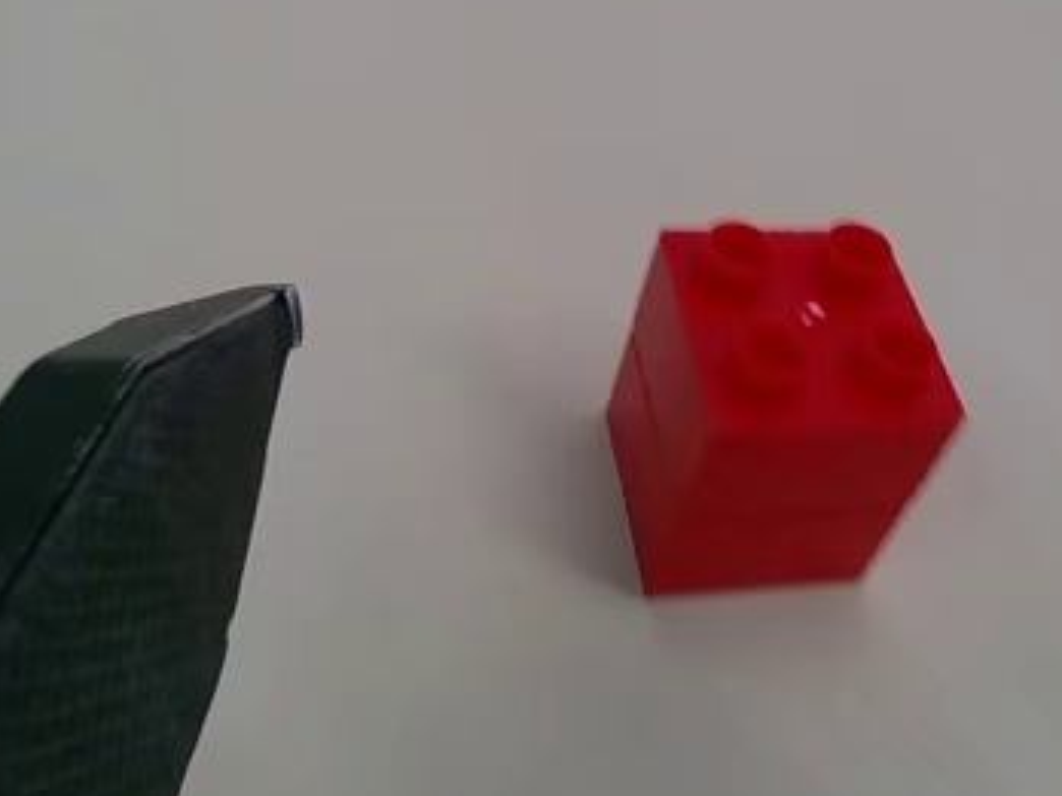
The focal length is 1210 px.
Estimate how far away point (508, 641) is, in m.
0.138
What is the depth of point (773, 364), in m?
0.135
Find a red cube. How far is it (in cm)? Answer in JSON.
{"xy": [782, 404], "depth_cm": 13.3}
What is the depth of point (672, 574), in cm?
14.8
